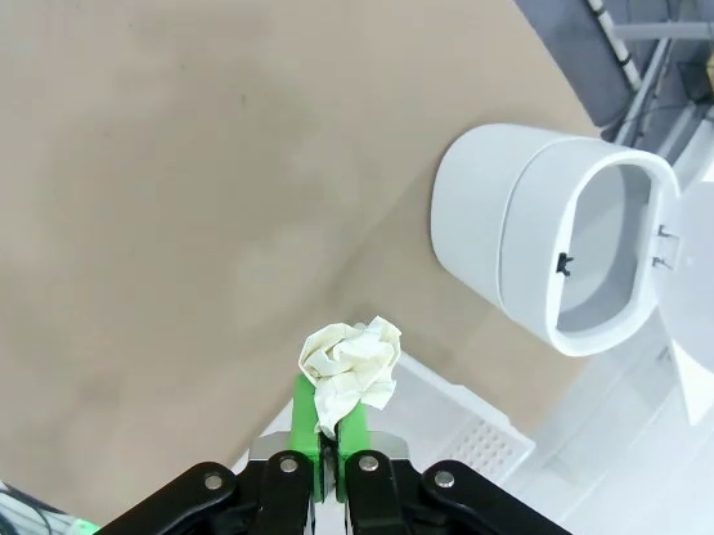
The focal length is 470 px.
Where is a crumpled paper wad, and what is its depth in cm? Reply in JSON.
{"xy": [353, 358], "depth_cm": 12.4}
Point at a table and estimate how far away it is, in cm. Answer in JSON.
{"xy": [162, 187], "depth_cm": 28.3}
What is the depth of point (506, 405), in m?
0.470
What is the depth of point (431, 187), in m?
0.345
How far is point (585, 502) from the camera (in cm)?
118.0
